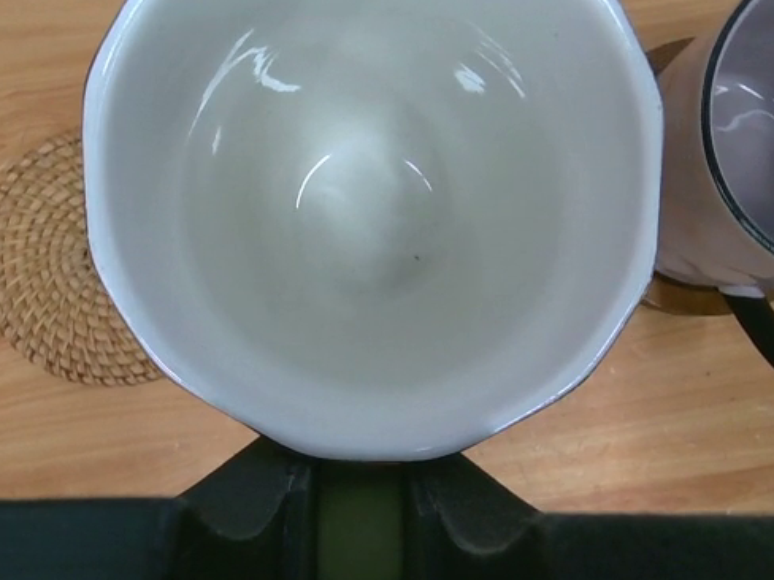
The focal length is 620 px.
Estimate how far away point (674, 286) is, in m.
0.241
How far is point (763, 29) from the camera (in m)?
0.189
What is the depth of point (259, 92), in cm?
10.2
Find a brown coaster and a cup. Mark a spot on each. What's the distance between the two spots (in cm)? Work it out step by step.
Brown coaster: pixel (49, 305), depth ≈ 25.4 cm
Cup: pixel (762, 176), depth ≈ 24.2 cm
Gap across the image ≈ 29.1 cm
Depth gap = 25.4 − 24.2 = 1.2 cm
Distance = √(gap across the image² + depth gap²) = √(29.1² + 1.2²) = 29.1 cm
